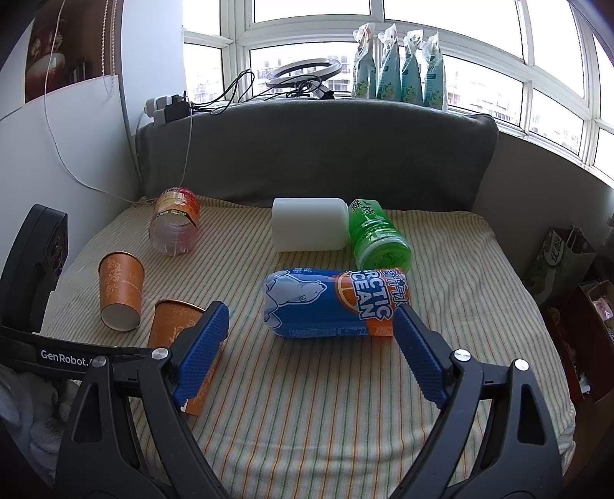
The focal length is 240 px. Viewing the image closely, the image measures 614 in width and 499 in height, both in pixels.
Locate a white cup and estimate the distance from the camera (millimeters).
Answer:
[309,225], 287 millimeters

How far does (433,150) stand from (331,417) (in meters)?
0.434

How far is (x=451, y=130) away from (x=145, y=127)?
0.700 meters

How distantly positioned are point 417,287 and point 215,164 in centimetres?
44.0

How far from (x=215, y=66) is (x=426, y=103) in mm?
994

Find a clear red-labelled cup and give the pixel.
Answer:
[175,223]

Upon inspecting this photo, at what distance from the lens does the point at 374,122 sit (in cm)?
36.8

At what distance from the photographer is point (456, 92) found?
848mm

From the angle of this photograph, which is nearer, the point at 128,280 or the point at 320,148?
the point at 128,280

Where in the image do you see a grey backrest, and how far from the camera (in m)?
(307, 154), 0.420 m

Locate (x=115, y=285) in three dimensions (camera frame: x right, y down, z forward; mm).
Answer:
(-219, 48, 198)

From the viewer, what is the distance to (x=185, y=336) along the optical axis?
0.270ft

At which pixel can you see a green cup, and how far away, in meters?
(378, 238), 0.241 meters

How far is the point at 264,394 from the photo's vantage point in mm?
168

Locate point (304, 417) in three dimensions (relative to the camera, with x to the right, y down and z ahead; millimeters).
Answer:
(-4, 139, 150)

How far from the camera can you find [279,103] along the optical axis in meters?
0.383

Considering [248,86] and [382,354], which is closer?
[382,354]

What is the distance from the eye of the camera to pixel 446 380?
2.40 inches

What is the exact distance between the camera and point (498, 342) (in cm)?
17.4

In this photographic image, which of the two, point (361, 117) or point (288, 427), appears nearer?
point (288, 427)

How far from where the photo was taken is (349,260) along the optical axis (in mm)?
311
